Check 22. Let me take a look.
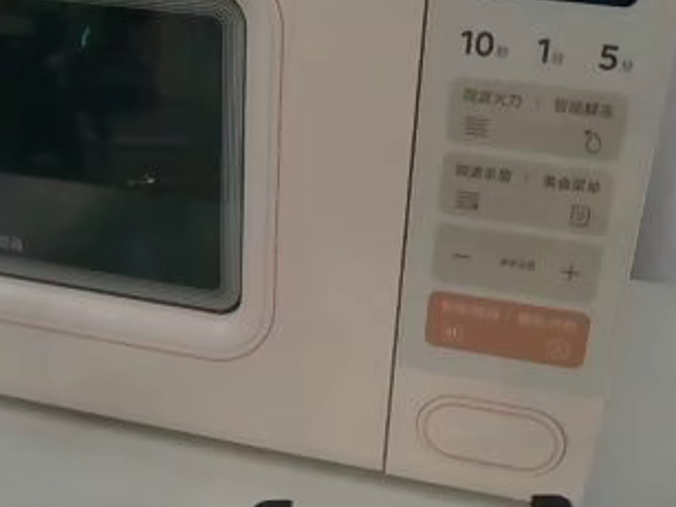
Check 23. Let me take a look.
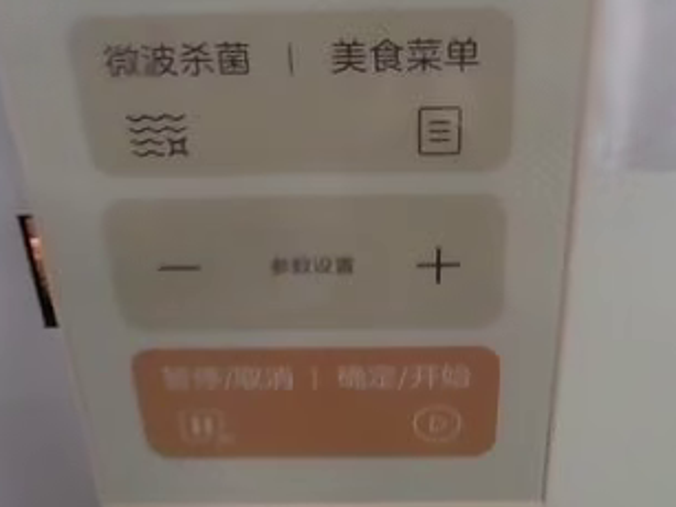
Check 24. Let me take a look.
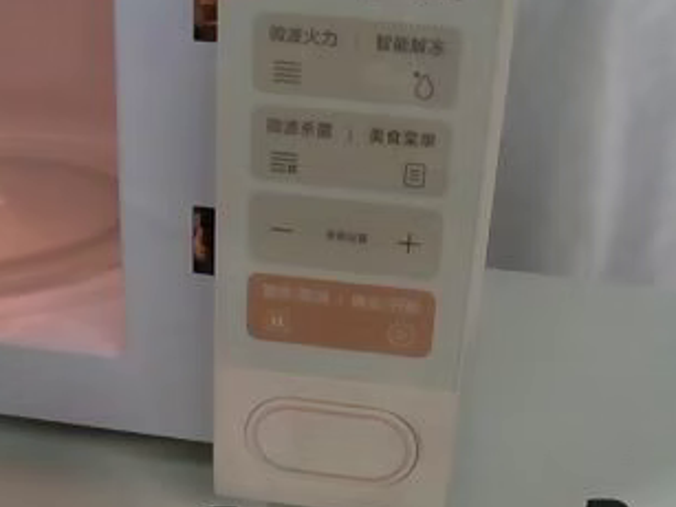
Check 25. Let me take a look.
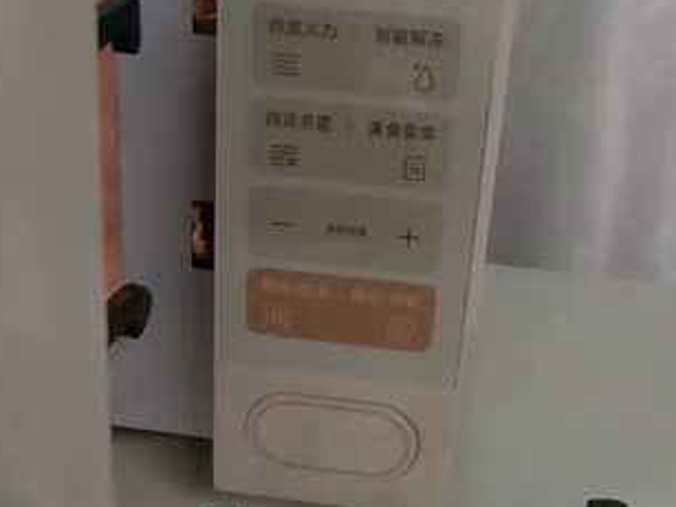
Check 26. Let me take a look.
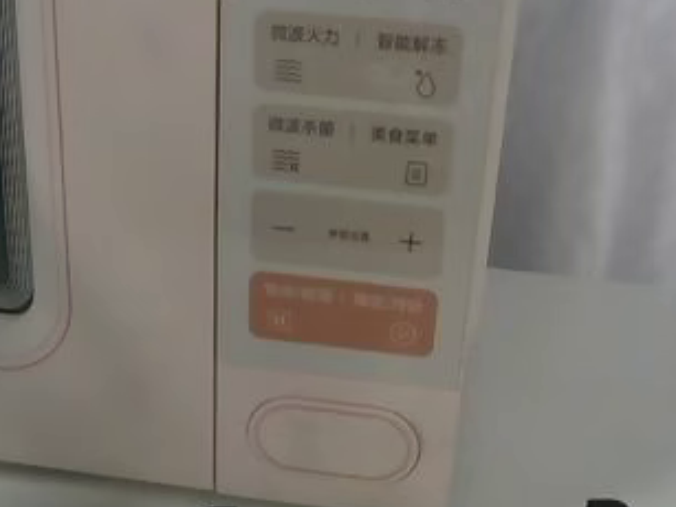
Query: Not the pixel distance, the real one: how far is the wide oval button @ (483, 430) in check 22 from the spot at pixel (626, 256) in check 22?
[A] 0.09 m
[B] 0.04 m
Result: [A]
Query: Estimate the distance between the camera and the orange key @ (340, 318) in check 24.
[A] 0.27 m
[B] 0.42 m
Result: [A]
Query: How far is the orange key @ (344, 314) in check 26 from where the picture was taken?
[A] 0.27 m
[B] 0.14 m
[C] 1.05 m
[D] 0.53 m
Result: [A]
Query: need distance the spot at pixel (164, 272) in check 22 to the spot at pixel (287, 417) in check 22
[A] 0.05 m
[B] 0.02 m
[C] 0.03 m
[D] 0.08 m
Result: [D]
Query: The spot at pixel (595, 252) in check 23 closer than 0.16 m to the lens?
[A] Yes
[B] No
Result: [B]
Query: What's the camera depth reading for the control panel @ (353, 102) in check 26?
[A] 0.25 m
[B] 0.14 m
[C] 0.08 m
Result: [A]
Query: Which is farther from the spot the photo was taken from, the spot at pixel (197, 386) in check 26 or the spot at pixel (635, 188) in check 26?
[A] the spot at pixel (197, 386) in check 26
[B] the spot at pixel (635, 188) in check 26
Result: [B]
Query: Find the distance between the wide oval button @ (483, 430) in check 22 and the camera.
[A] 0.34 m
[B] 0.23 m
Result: [A]
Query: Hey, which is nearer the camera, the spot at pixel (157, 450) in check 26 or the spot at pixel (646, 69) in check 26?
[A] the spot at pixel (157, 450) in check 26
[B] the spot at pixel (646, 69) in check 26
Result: [A]
